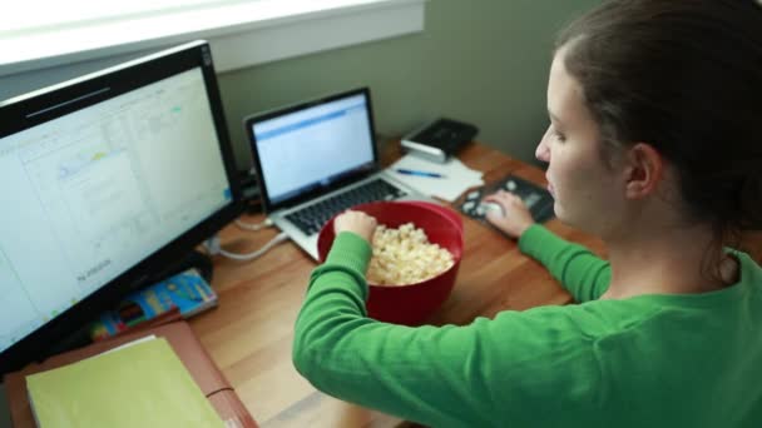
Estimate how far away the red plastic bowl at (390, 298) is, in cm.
85.7
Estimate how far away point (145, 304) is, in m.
0.883
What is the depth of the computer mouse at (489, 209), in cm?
112.4
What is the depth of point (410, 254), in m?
0.905
